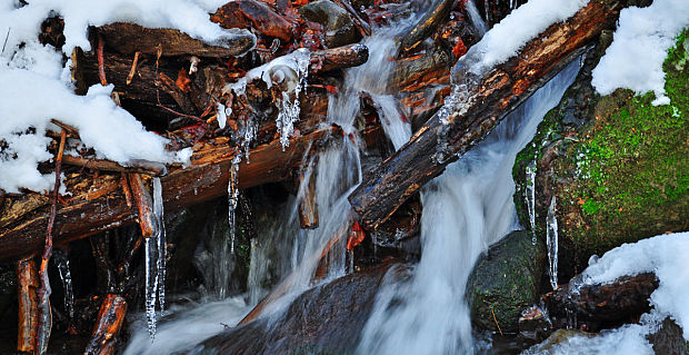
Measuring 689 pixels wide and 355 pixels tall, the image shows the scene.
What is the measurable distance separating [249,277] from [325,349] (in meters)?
1.73

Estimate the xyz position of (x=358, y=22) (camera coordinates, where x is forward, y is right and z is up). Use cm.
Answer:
(464, 14, 154)

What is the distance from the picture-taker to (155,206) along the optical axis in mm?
3422

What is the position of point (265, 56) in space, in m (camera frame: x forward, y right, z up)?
(3.81, -0.65, 0.99)

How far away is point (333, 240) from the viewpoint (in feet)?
13.9

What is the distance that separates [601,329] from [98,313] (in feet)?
12.8

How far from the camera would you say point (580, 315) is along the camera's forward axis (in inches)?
124

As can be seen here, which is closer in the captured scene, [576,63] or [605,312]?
[605,312]

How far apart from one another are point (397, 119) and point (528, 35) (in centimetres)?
137

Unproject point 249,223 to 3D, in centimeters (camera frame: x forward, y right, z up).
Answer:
(477, -97, -47)

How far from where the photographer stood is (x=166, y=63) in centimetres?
380

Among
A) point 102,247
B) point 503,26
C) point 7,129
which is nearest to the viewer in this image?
point 7,129

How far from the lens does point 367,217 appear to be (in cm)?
382

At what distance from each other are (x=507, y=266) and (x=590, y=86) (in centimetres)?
150

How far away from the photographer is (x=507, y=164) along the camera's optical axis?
434 cm

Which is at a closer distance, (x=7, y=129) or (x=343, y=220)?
(x=7, y=129)

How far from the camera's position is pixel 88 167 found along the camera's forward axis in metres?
3.18

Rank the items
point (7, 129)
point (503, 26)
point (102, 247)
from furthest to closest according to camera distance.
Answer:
point (102, 247) > point (503, 26) > point (7, 129)

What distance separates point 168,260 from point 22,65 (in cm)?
222

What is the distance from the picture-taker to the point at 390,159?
3.76 m

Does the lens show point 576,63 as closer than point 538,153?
No

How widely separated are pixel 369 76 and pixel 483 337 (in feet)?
8.22

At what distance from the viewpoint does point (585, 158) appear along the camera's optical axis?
3.38 metres
